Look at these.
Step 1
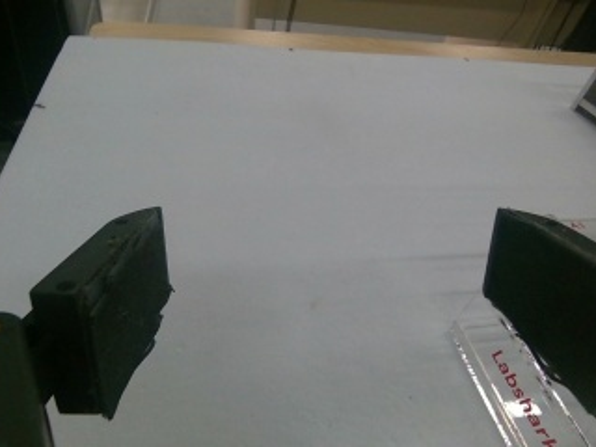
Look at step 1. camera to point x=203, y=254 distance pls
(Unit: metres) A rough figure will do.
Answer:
roughly 0.20 m
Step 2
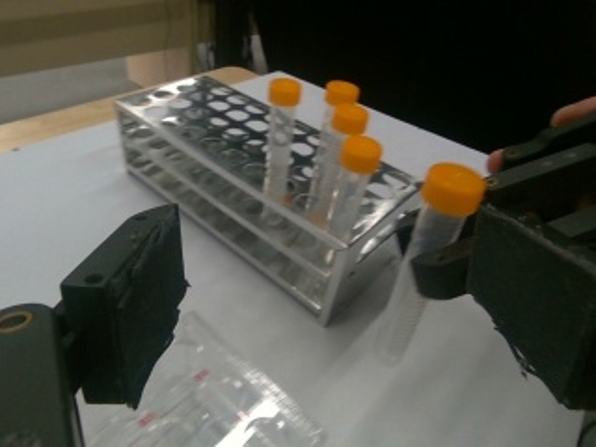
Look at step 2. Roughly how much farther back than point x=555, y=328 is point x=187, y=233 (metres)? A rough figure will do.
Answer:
roughly 0.25 m
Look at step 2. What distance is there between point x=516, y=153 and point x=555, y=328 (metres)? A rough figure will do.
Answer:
roughly 0.13 m
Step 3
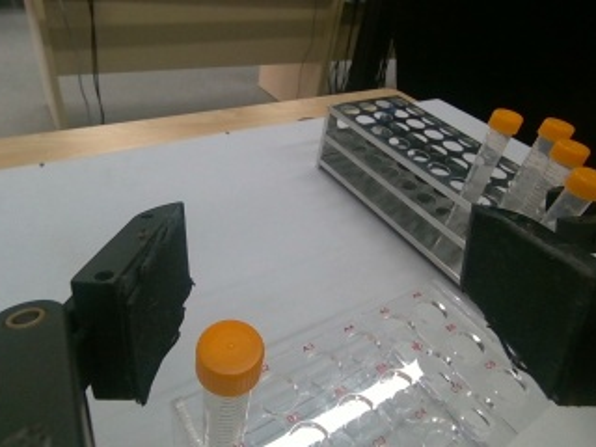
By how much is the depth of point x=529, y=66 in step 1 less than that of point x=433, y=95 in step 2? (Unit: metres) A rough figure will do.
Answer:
0.64 m
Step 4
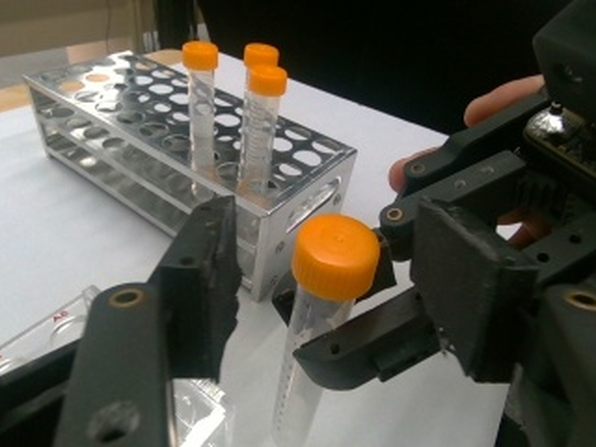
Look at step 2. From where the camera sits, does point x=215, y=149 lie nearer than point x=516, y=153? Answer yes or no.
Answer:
no
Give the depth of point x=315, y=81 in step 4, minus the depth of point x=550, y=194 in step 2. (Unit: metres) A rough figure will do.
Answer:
1.08 m
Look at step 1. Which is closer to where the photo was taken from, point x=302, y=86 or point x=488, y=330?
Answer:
point x=488, y=330
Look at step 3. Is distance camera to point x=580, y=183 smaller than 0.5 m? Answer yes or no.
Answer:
yes
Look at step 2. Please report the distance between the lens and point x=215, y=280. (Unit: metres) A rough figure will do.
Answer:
roughly 0.29 m
